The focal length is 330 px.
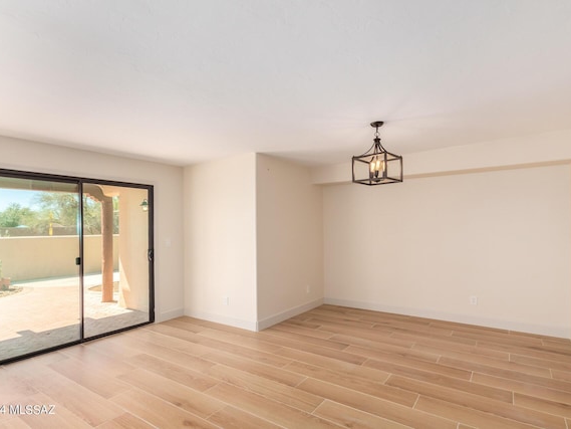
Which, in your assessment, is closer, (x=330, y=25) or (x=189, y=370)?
(x=330, y=25)

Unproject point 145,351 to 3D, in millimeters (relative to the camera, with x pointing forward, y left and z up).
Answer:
(3900, 1654, -1609)

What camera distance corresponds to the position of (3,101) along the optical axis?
8.72ft

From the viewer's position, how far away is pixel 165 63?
2090 millimetres

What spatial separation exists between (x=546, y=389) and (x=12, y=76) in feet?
15.8

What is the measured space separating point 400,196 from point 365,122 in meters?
2.36

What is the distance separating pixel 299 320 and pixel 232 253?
145 cm

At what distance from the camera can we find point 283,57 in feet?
6.68

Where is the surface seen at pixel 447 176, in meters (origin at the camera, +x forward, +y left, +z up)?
(4.87, -2.42, 0.57)

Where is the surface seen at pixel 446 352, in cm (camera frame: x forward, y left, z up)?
(368, -182, -155)

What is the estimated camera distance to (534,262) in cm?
427

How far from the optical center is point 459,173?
4.67 metres

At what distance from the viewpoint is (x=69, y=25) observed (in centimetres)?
168

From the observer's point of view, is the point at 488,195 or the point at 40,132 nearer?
the point at 40,132

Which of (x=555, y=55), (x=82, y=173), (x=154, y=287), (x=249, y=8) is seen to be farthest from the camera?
(x=154, y=287)

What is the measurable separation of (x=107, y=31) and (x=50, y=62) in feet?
2.00

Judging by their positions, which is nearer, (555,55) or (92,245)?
(555,55)

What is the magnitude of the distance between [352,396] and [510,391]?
1.36 m

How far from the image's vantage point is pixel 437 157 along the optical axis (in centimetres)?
451

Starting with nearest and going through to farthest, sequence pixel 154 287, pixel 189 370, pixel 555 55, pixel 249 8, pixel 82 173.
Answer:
pixel 249 8 → pixel 555 55 → pixel 189 370 → pixel 82 173 → pixel 154 287

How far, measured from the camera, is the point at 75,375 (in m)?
3.30

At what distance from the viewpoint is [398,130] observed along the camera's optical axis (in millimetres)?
3580

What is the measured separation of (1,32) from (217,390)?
2915 millimetres
